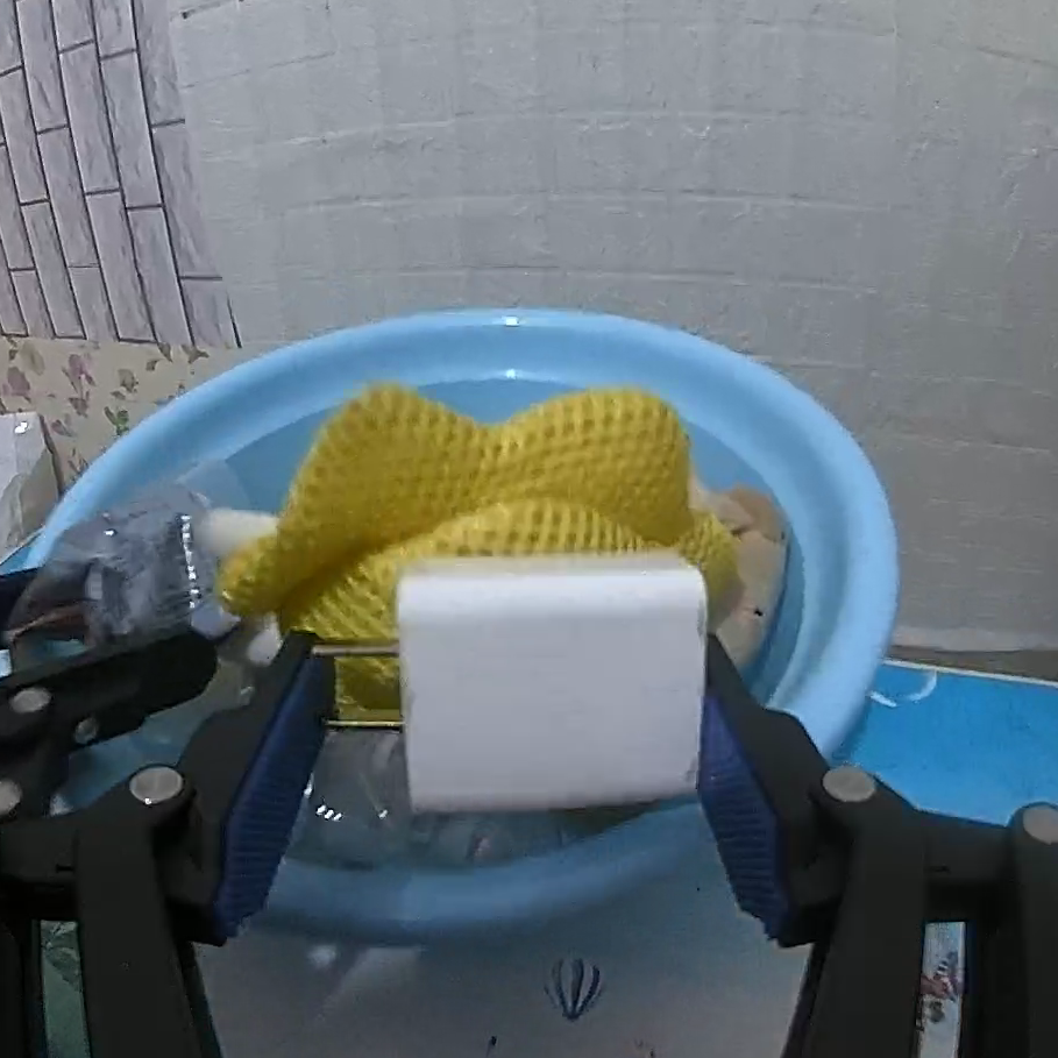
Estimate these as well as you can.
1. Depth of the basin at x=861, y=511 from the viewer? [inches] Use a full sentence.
The distance between the lens and the basin at x=861, y=511 is 6.8 in.
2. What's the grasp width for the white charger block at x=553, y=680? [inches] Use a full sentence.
The physical width of the white charger block at x=553, y=680 comes out to 1.8 in.
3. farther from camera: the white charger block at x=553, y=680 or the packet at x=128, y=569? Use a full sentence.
Seen from the camera, of the white charger block at x=553, y=680 and the packet at x=128, y=569 the further one is the packet.
